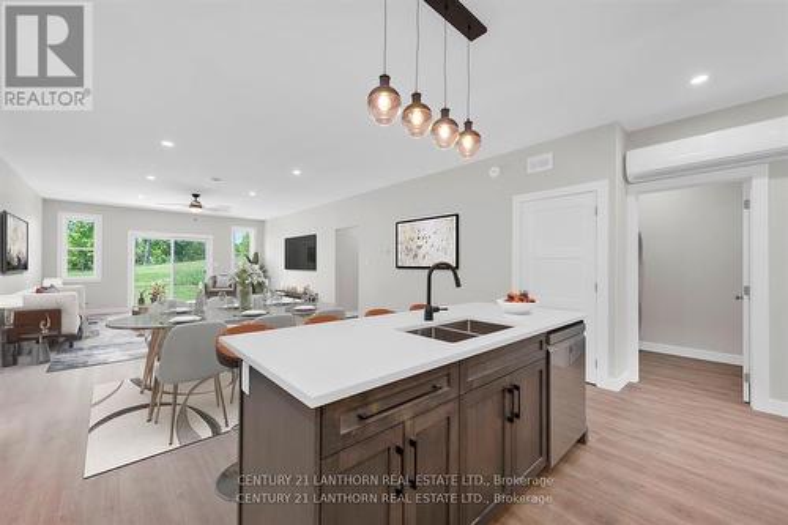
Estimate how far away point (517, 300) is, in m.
2.217
